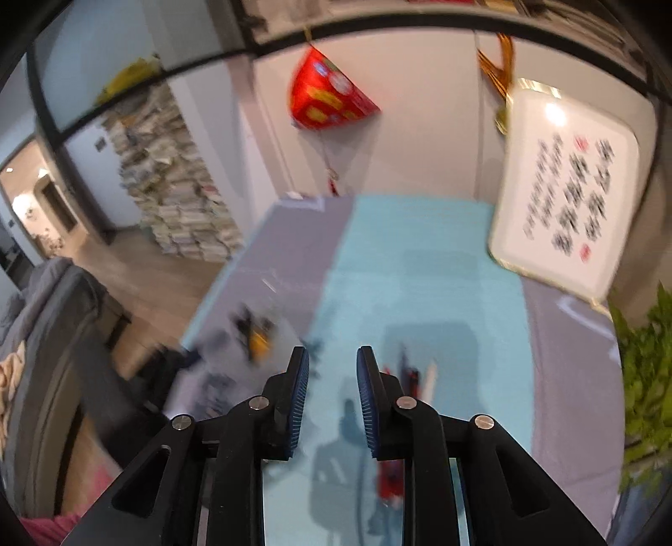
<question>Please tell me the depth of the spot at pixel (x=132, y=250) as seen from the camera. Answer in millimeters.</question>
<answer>~1771 millimetres</answer>
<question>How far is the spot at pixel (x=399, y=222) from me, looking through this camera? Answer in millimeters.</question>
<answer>~379 millimetres</answer>
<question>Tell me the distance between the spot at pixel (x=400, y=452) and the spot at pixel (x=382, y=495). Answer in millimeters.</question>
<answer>~163 millimetres</answer>
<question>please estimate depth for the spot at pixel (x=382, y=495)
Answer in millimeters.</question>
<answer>~163 millimetres</answer>
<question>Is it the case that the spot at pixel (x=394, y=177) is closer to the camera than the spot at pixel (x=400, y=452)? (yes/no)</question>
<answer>no</answer>
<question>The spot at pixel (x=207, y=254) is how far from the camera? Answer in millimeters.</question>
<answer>~1284 millimetres</answer>
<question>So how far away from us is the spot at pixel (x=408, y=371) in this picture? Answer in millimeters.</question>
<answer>~236 millimetres</answer>
